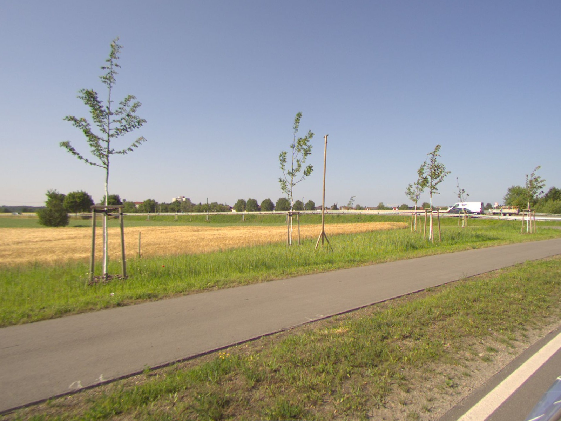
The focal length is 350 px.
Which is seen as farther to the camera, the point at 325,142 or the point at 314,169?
the point at 314,169

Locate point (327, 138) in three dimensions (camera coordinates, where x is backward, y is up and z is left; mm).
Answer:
(-13668, 2754, -1876)

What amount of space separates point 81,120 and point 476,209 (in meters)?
63.7

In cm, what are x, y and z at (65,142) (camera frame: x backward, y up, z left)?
(-778, 144, 474)

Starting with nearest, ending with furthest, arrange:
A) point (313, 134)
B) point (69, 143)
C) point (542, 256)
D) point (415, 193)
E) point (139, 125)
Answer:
point (69, 143)
point (139, 125)
point (542, 256)
point (313, 134)
point (415, 193)

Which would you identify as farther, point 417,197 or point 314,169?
point 417,197

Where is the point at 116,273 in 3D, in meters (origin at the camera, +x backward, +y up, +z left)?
(-9.79, -1.68, 4.54)

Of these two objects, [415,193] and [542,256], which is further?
[415,193]

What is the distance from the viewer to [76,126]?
8.26 m

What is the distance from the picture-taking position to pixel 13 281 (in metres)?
8.80

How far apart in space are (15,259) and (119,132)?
7382mm

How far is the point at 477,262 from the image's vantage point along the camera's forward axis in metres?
10.6

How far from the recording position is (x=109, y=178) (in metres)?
8.63

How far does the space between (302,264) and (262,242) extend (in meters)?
8.69

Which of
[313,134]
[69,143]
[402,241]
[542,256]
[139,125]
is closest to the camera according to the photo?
[69,143]

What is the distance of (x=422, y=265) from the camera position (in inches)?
410

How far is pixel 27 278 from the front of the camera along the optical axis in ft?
29.1

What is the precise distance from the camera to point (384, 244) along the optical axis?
610 inches

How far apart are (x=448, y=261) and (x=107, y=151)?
10.4m

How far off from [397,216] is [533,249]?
44129 millimetres

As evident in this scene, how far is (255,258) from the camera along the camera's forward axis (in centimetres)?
1113

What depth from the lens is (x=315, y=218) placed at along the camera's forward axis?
6973 cm

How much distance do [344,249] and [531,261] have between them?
6.24 m
